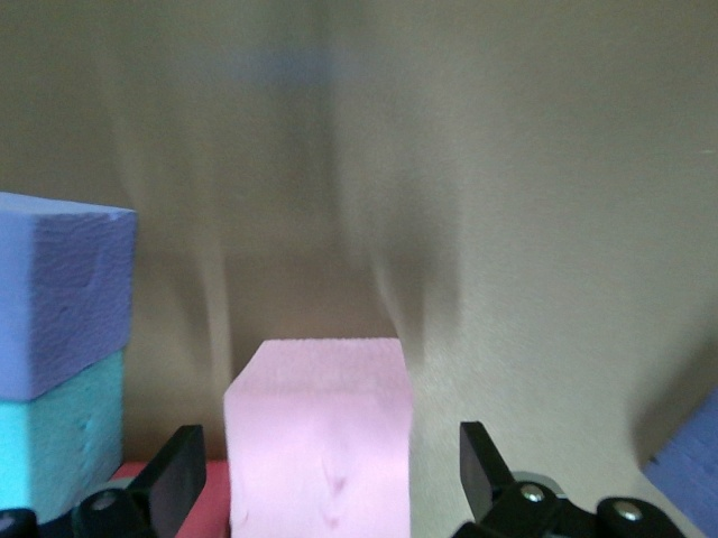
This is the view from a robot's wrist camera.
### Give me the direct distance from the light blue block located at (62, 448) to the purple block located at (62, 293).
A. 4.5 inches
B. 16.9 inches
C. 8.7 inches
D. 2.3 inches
D.

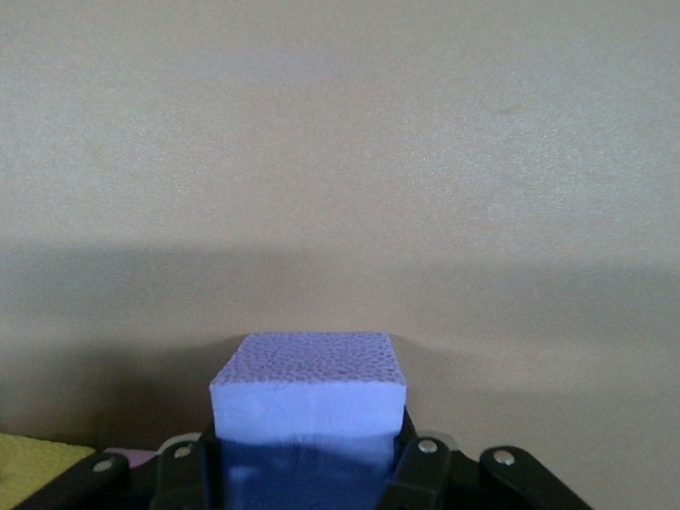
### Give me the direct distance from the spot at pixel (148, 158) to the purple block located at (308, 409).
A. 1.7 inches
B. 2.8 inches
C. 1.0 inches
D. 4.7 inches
D.

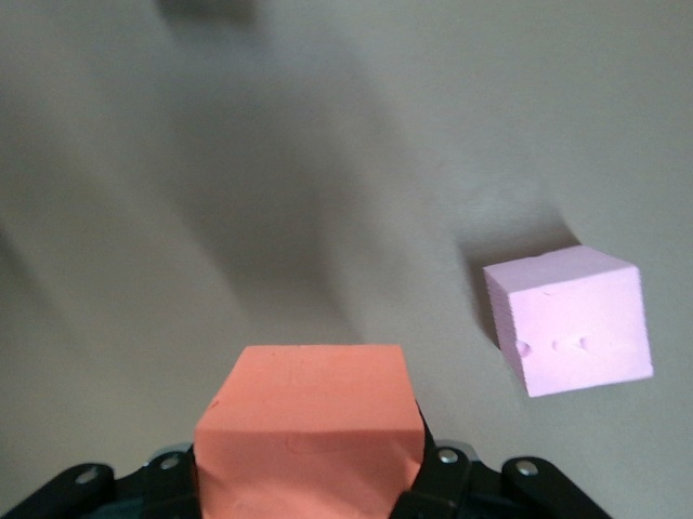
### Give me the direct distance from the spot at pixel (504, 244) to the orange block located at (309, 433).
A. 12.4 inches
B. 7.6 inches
B.

